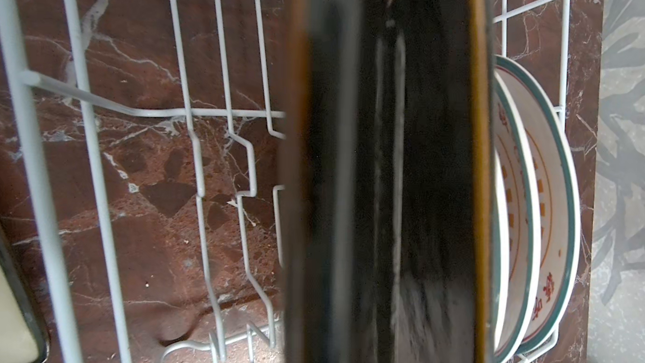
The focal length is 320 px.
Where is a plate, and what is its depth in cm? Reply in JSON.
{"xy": [554, 167], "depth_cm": 15.0}
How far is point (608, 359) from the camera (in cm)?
64.9
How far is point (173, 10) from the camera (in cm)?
20.7
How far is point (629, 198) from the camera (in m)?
0.587
